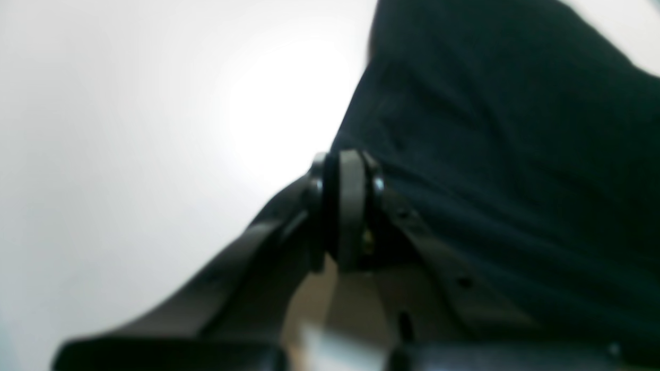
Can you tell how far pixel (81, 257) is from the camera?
roughly 6.0 inches

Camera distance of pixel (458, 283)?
roughly 2.4 inches

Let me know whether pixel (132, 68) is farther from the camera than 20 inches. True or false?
false

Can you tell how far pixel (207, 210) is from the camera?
roughly 6.7 inches

